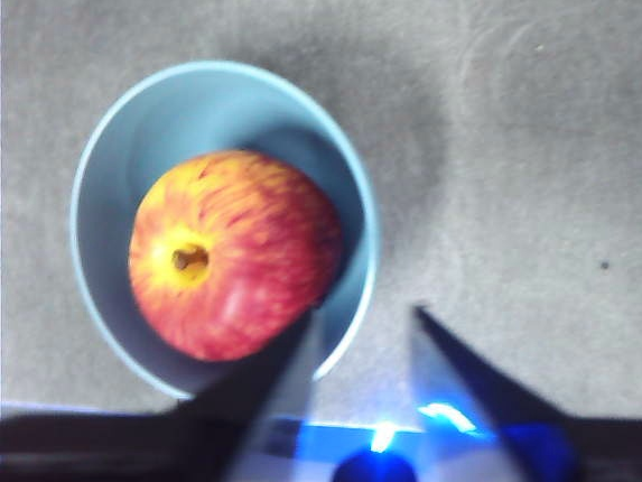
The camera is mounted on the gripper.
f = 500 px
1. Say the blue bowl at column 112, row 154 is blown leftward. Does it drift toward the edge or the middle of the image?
The edge
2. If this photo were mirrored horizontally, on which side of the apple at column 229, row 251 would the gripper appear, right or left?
Left
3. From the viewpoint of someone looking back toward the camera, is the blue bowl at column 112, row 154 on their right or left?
Right
